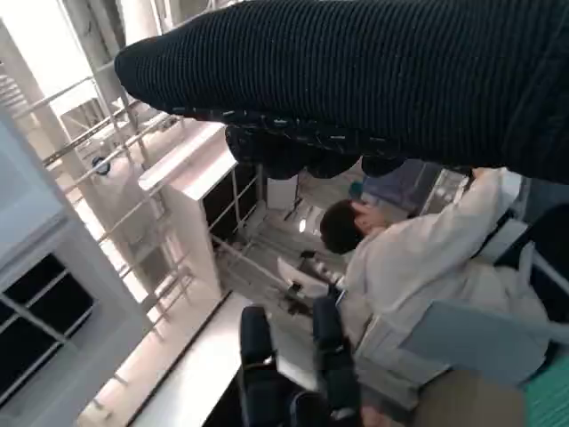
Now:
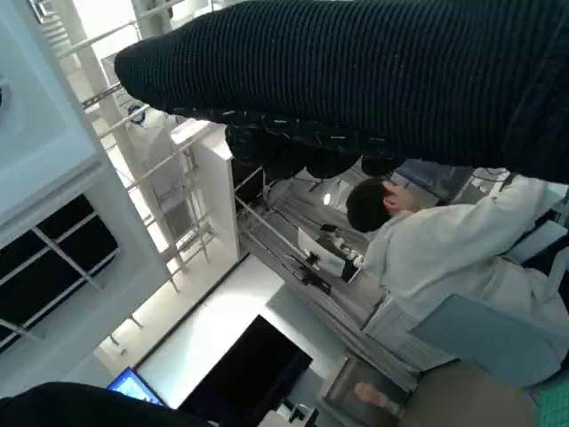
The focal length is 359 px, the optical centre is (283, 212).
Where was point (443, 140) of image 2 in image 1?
on the gripper
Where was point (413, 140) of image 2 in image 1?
on the gripper
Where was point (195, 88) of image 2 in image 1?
on the gripper
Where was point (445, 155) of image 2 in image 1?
on the gripper
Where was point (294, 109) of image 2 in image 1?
on the gripper
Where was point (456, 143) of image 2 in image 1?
on the gripper
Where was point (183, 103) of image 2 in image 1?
on the gripper
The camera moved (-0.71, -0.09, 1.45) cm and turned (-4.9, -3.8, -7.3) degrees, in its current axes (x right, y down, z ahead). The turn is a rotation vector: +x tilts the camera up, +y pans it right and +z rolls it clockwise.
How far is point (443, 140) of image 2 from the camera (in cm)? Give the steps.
Match in image 1: it moves with the camera, so can't triangulate
Estimated depth ≈ 6.6 cm
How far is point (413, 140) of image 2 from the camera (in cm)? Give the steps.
Match in image 1: it moves with the camera, so can't triangulate
Estimated depth ≈ 6.9 cm
